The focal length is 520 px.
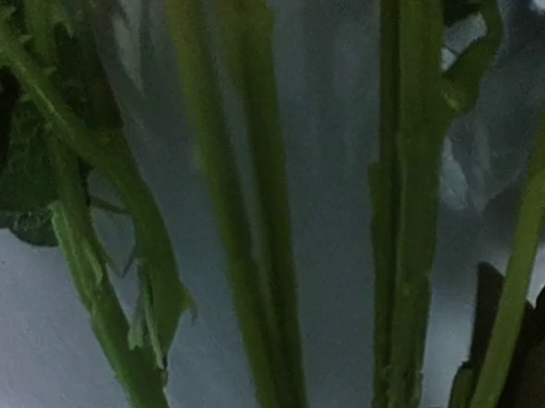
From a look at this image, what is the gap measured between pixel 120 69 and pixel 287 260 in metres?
0.04

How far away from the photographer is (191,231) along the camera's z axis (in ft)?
0.29

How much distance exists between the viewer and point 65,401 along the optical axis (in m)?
0.10

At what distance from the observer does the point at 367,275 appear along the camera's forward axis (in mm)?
85

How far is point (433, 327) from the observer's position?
83mm

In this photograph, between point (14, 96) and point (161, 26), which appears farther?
point (161, 26)

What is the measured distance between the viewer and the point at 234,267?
0.09m

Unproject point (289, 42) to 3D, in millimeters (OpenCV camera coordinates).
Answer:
(2, -27, 83)

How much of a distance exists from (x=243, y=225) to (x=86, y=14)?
0.163 ft

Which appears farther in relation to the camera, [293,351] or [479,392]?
[293,351]

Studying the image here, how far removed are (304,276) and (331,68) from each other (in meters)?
0.04

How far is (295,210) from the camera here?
86 mm

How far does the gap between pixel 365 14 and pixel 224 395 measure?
2.80 inches

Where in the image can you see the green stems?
(404, 278)

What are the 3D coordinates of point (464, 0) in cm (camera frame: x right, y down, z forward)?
(3.1, -3.4, 7.7)

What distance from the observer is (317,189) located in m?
0.09

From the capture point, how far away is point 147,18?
8.7 cm
